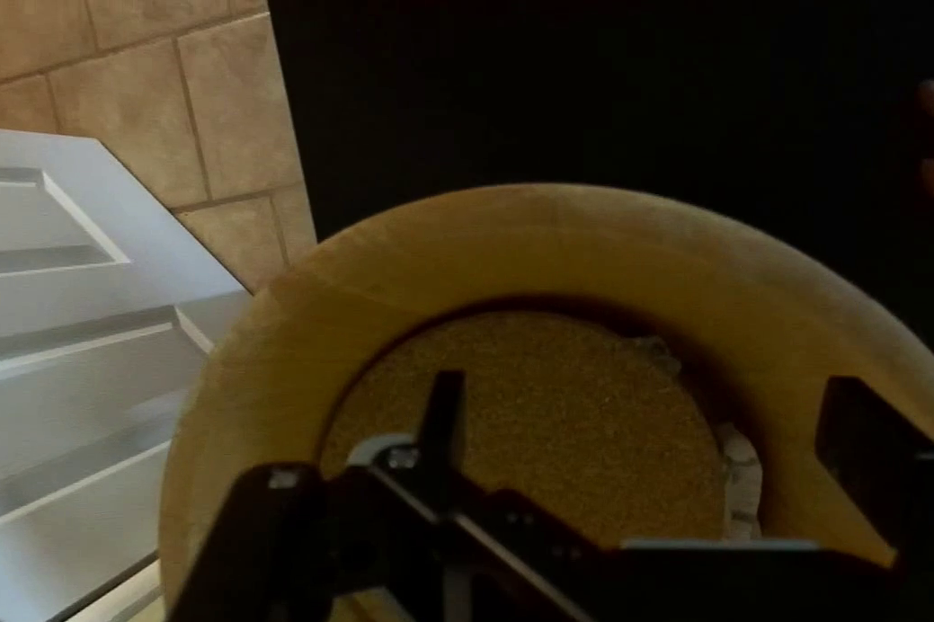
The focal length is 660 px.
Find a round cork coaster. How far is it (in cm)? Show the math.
Position in the image: (589, 437)
Edge pixels: (365, 372), (721, 467)
Size in the image = √((721 − 365)² + (467 − 372)²) = 368 px
True size ≈ 16.1 cm
Distance = focal length × true size ÷ size in the image = 660 × 16.1 ÷ 368 = 28.9 cm
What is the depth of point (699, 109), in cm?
32.2
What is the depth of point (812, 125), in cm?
31.0
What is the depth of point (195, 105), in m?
1.235
